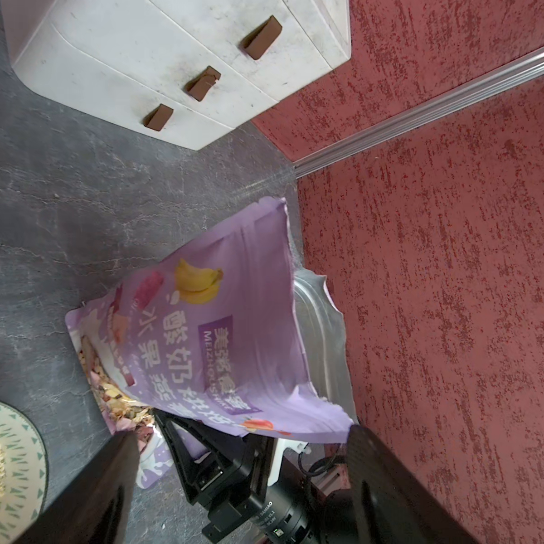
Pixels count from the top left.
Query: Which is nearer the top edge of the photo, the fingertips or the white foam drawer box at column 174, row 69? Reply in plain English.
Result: The white foam drawer box at column 174, row 69 is nearer the top of the photo than the fingertips.
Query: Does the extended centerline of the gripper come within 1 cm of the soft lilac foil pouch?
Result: No.
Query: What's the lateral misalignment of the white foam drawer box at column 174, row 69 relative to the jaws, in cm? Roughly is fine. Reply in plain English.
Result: Something like 7 cm to the left.
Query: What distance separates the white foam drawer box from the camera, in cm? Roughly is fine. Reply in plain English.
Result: 31 cm, roughly.
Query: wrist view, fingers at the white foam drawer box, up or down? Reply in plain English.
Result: Up from the camera's view.
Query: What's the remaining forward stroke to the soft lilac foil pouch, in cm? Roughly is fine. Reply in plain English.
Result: 6 cm or so.
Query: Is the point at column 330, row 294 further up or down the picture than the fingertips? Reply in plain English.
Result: In the picture, the point at column 330, row 294 appears further up.
